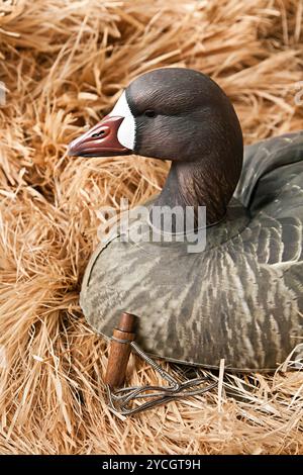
Measured along its longest side, the wooden dowel peg is about 57 mm.
Width-wise, the wooden dowel peg comes in at 16 mm.
